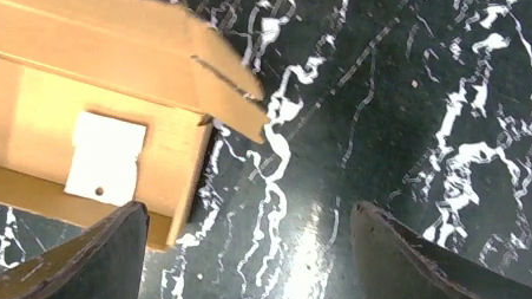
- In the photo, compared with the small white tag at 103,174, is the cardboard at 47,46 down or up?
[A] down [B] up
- [B] up
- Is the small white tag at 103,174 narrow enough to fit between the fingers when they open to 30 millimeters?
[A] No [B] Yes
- [A] No
